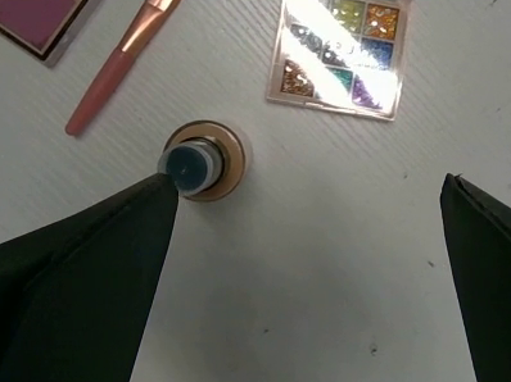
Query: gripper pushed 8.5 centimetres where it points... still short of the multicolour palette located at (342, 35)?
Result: Yes.
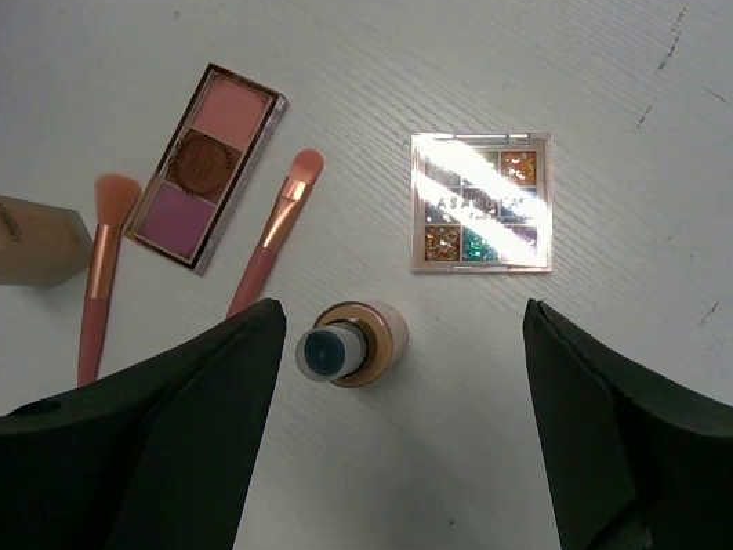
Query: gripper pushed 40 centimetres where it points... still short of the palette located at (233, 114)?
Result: No.
